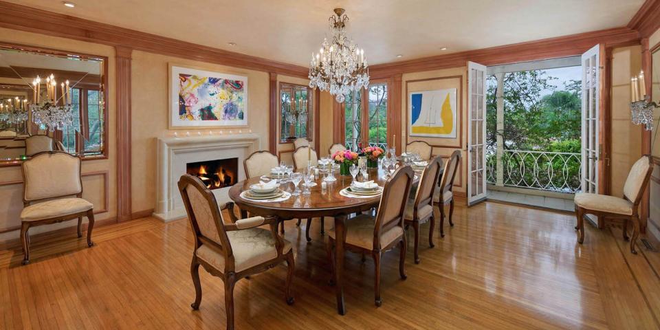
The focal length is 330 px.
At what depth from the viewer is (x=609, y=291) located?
96.3 inches

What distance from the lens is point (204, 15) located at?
3.52 metres

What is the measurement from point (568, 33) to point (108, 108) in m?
5.79

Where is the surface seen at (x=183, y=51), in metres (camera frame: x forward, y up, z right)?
(4.63, 1.59, -2.06)

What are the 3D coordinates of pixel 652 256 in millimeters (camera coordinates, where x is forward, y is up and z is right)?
(3084, -851, 3015)

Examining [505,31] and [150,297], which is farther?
[505,31]

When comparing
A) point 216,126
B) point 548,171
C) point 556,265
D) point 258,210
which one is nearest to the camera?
point 258,210

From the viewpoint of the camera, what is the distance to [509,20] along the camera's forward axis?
3689 mm

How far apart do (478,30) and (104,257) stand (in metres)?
4.78

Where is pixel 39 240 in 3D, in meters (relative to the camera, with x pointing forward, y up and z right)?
(3.52, -0.80, -3.09)

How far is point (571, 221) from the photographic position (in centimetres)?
419

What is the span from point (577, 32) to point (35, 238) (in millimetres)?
6779

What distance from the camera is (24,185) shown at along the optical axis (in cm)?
326

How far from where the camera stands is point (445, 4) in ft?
10.5

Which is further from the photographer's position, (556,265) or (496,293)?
(556,265)

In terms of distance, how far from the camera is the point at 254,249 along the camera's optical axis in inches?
81.2

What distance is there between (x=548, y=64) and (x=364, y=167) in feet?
14.8

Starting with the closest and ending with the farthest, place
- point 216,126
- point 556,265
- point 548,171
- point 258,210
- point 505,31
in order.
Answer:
point 258,210, point 556,265, point 505,31, point 216,126, point 548,171

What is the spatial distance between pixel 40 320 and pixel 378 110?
5.60 m

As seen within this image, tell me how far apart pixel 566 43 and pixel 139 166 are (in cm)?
590

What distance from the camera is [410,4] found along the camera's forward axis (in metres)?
3.18

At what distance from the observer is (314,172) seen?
11.5 feet
